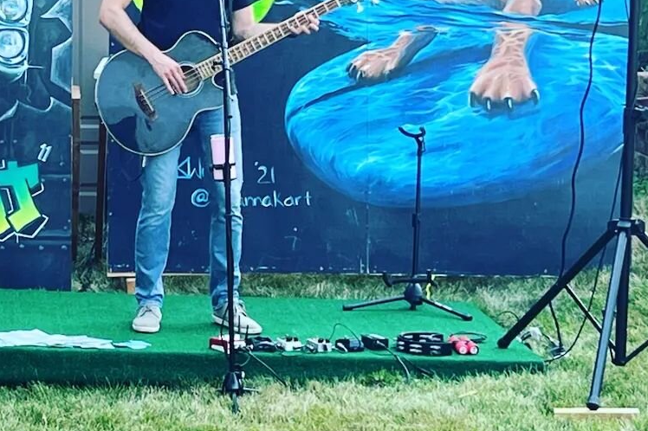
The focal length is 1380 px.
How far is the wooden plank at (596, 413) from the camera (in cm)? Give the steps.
Edge pixels: (553, 413), (639, 413)
Physical span ≈ 28.8 cm
Span in pixels = 639 − 553 = 86 px
Depth = focal length × physical span / span in pixels = 1380 × 28.8 / 86 = 462.1 cm
